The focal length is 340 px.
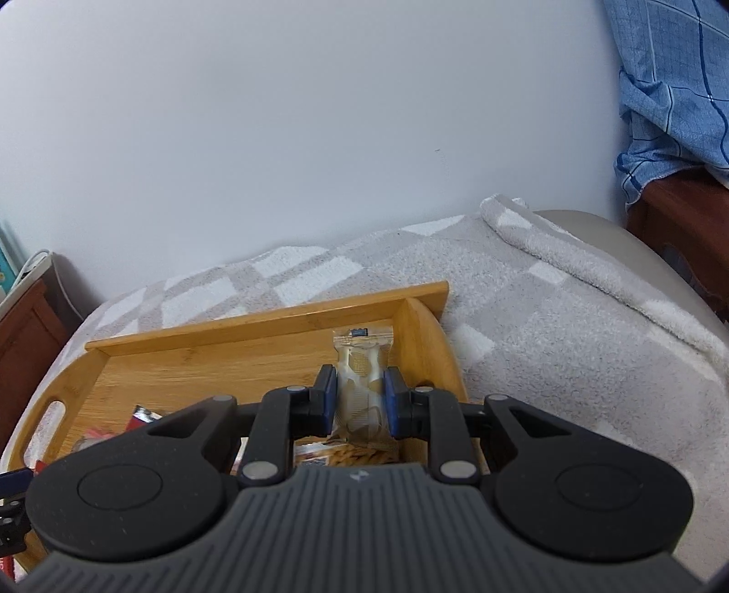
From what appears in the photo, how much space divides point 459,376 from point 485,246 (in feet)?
0.666

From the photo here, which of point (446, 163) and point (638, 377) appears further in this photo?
point (446, 163)

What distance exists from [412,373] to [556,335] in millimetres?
105

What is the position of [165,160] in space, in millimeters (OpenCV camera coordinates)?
(-264, -177, 383)

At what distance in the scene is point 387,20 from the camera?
284 mm

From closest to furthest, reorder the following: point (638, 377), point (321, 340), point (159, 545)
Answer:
point (159, 545)
point (638, 377)
point (321, 340)

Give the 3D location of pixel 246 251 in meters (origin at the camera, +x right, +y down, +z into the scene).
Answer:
(-0.162, -0.057, 0.465)

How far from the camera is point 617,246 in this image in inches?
10.87

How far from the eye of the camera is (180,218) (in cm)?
43.5

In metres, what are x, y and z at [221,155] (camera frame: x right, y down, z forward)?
(-0.176, -0.172, 0.383)

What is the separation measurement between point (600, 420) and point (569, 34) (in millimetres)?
414

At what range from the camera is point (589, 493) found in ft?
0.140

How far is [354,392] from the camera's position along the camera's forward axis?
123mm

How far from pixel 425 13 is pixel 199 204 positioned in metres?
0.375

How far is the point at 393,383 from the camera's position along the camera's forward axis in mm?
113

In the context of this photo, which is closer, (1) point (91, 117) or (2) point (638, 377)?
(2) point (638, 377)

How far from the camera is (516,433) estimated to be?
0.223ft

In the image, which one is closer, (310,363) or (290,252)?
(310,363)

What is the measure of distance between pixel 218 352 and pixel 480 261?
9.26 inches

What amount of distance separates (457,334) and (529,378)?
0.197ft

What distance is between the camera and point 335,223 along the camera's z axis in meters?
0.437

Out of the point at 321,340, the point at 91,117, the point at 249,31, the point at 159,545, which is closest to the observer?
the point at 159,545

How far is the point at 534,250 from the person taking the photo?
275 millimetres
